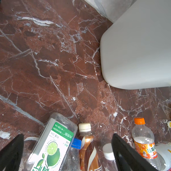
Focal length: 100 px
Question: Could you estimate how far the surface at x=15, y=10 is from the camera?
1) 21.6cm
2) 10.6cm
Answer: 1

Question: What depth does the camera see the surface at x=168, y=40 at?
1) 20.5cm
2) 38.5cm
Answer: 1

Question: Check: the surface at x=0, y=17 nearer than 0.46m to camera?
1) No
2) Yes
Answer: 2

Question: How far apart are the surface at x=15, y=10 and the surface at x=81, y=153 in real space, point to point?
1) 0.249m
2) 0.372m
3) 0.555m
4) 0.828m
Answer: 2

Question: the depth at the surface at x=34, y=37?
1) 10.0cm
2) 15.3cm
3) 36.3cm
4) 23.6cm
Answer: 4

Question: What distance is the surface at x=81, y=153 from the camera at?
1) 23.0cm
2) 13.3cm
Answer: 1

